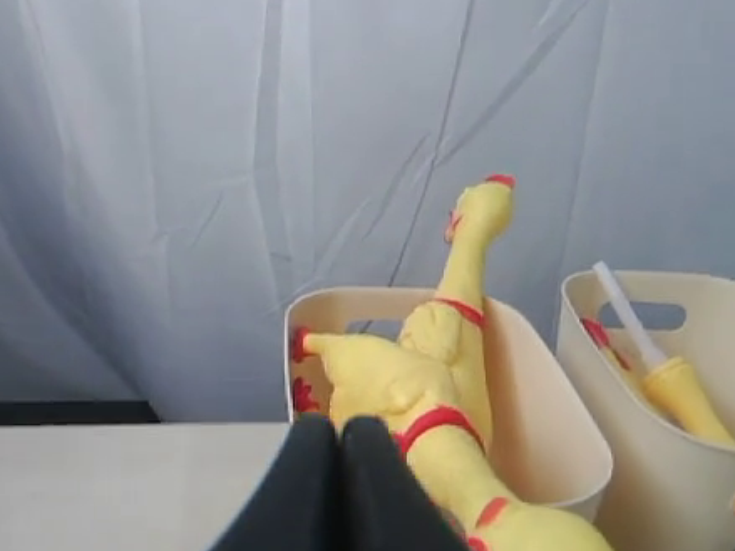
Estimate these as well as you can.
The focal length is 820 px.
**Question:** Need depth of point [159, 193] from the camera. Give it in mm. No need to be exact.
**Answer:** Maybe 784 mm.

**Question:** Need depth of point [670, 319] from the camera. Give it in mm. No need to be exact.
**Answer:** Maybe 767 mm.

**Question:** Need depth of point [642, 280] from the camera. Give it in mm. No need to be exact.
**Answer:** Maybe 717 mm.

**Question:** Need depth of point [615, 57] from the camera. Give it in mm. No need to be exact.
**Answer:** Maybe 765 mm.

